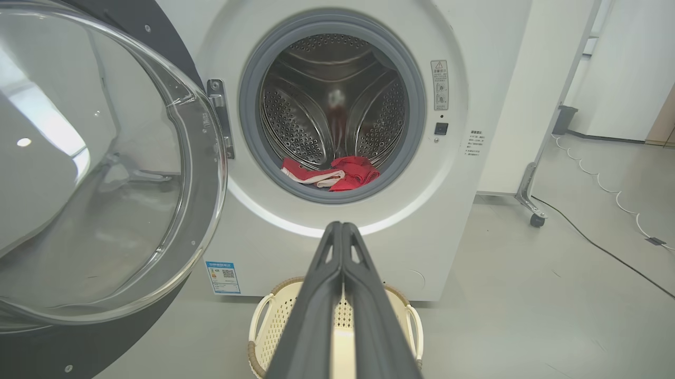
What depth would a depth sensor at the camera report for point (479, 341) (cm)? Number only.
60.6
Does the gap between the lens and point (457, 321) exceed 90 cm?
nope
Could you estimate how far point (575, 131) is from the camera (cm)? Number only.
272.9
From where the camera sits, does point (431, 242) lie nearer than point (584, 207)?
yep
